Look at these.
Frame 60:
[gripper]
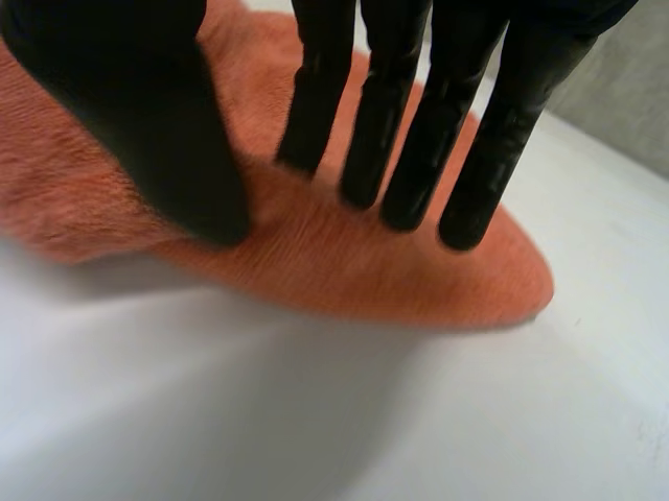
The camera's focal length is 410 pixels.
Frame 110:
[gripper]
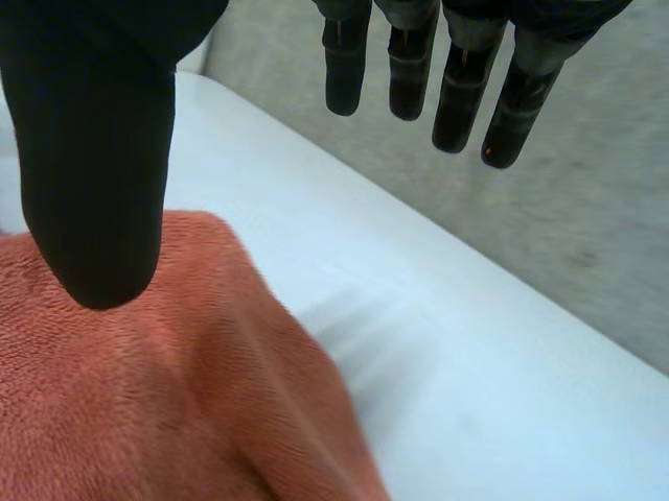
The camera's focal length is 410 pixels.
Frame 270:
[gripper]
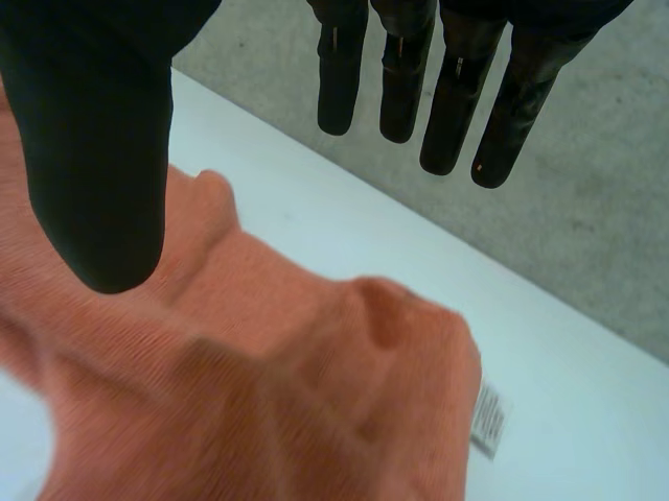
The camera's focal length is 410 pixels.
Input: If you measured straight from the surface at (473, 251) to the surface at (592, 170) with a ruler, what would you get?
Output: Looks like 18.6 centimeters.
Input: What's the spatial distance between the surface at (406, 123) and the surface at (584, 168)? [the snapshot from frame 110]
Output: Around 25.7 centimeters, point to point.
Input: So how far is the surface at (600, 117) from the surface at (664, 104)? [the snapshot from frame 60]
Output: About 7.4 centimeters apart.
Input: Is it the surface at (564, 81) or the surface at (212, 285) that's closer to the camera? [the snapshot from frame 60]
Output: It's the surface at (212, 285).
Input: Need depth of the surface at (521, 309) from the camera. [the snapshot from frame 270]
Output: 53.6 centimeters or so.
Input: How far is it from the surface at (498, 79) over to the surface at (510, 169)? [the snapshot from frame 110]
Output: Roughly 12.0 centimeters.
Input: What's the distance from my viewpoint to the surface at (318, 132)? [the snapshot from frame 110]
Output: Looks like 74.5 centimeters.
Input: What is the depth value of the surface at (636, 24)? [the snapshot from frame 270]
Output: Around 48.0 centimeters.
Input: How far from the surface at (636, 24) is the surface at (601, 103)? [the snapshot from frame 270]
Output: approx 9.0 centimeters
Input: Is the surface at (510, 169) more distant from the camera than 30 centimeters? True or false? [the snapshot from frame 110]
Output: true
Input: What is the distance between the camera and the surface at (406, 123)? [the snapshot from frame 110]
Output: Somewhere near 64.1 centimeters.
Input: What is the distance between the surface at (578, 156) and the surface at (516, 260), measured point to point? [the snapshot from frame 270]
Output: 16.8 centimeters or so.
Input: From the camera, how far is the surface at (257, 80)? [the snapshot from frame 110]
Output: The camera is 81.3 centimeters from the surface at (257, 80).
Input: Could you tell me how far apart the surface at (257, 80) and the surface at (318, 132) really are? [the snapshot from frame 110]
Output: It's about 18.5 centimeters.
